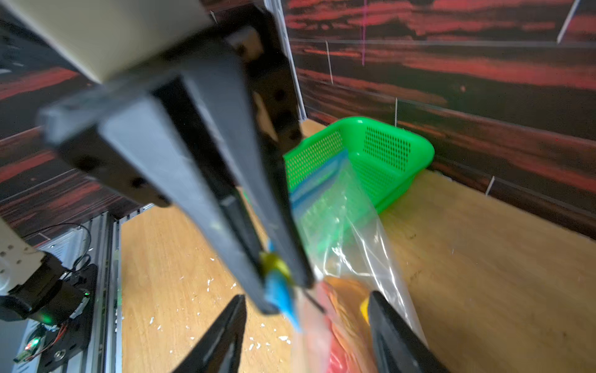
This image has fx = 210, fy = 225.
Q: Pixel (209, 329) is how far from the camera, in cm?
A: approximately 7.2 centimeters
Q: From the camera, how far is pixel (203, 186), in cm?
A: approximately 6.6 centimeters
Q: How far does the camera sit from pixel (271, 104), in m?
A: approximately 0.110 meters
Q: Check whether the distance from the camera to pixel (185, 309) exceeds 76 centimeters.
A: no
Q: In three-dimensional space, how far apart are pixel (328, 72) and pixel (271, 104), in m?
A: approximately 0.605 meters
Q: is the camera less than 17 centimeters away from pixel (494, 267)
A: no
